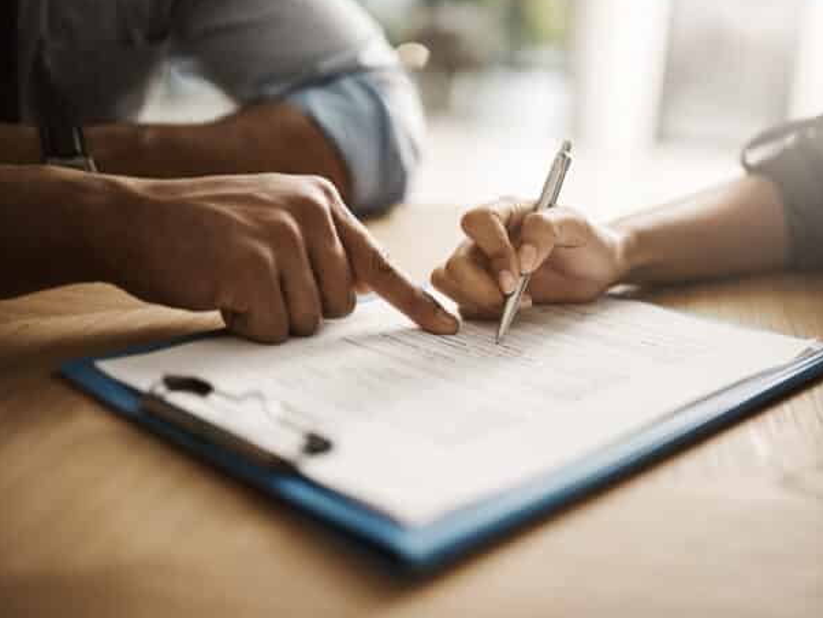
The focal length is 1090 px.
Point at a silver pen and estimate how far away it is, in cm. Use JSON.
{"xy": [540, 205], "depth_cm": 69.5}
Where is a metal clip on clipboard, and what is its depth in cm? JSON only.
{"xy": [223, 435], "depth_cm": 47.2}
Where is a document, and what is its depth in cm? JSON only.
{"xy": [460, 391], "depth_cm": 53.0}
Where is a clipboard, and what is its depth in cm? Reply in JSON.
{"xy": [481, 513], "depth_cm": 43.2}
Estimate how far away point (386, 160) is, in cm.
102.5
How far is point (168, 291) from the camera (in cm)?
61.4
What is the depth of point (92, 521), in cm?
43.6
